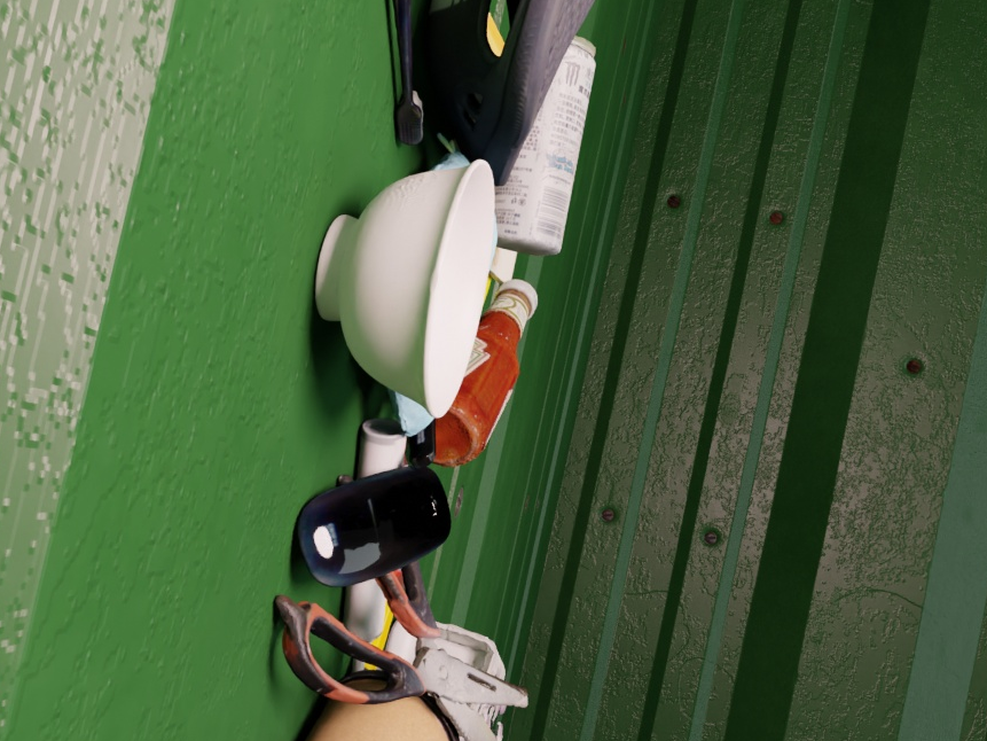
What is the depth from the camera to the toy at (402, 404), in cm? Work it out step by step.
Opposite edges: (464, 156), (411, 437)
Physical size across the view ≈ 16.5 cm
Apparent size = √((464 − 411)² + (437 − 156)²) = 286 px
Focal length ≈ 1050 px
Distance from the camera = focal length × physical size ÷ apparent size = 1050 × 16.5 ÷ 286 = 60.6 cm
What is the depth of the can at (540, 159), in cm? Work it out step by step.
Opposite edges: (576, 36), (534, 255)
Physical size across the view ≈ 15.6 cm
Apparent size = √((576 − 534)² + (255 − 36)²) = 223 px
Distance from the camera = focal length × physical size ÷ apparent size = 1050 × 15.6 ÷ 223 = 73.5 cm
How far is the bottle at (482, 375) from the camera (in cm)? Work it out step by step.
Opposite edges: (529, 284), (428, 463)
Physical size across the view ≈ 15.0 cm
Apparent size = √((529 − 428)² + (463 − 284)²) = 206 px
Distance from the camera = focal length × physical size ÷ apparent size = 1050 × 15.0 ÷ 206 = 76.5 cm
